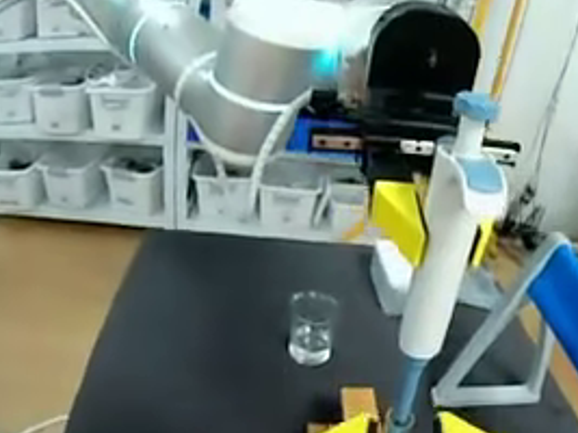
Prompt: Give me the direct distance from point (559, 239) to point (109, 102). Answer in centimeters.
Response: 183.1 cm

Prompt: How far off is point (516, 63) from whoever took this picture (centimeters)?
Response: 225.4 cm

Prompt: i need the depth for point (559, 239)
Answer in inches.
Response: 16.7 in

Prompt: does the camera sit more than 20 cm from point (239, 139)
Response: yes

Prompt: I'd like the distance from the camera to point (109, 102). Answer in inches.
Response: 71.6 in

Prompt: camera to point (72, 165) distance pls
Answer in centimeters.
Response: 211.4 cm

